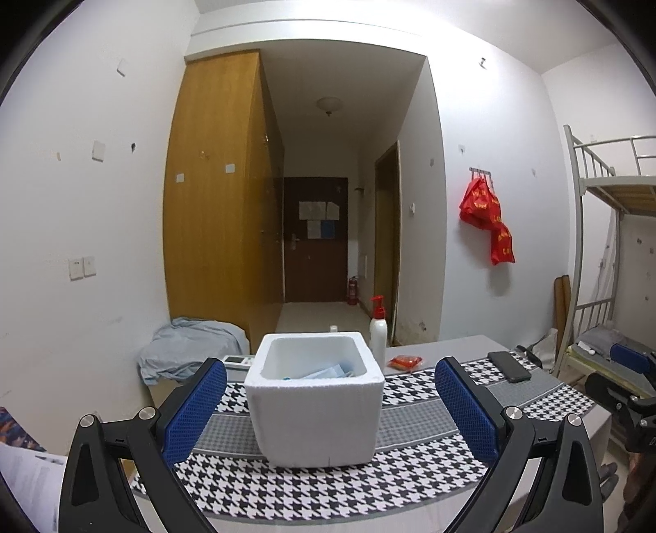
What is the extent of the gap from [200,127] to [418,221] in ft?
5.791

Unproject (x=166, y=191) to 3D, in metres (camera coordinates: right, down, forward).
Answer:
(-1.096, -0.631, 1.349)

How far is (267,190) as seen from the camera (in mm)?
2323

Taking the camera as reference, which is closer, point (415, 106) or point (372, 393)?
point (372, 393)

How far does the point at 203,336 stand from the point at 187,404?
146.4cm

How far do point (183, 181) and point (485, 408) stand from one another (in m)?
1.786

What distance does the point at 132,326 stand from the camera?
1048 mm

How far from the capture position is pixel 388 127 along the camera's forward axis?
7.632 ft

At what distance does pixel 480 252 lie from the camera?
151.9 centimetres

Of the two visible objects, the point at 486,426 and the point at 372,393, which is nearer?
the point at 486,426

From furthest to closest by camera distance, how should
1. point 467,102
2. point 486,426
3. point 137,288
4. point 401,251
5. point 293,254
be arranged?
point 293,254, point 401,251, point 467,102, point 137,288, point 486,426

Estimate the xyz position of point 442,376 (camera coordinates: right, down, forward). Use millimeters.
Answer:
(51, 41, 101)

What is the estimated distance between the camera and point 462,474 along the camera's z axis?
0.262 m

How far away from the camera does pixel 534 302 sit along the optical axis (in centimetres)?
165.8

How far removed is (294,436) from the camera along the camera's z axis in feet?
0.966

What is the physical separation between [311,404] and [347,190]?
13.235ft

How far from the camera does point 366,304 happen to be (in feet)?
11.780
